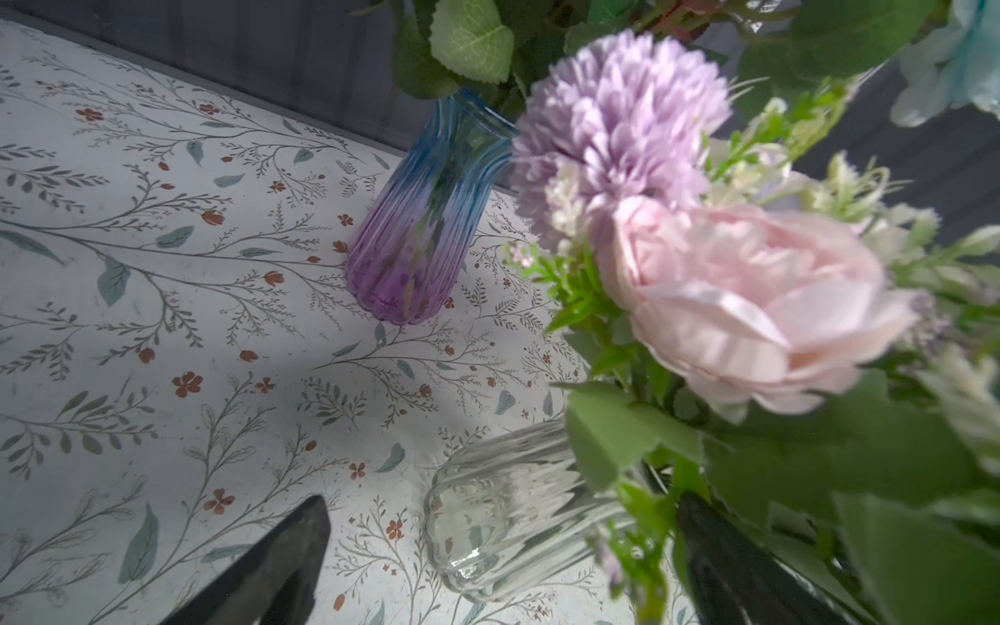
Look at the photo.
Suppose the red bloom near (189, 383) is rotated so it points at the lilac pompon. Does it then point right or left in the camera's view? right
Were the photo printed and hung upside down on a wall, which of the red bloom or the lilac pompon would be seen nearer the floor? the lilac pompon
In normalised coordinates running from -1 at the left edge to +1 at the right edge, is the red bloom's horizontal coordinate positive or negative? negative
If the lilac pompon is handed over to where the blue-to-purple vase sits, which way does it travel in the image, right or left? left
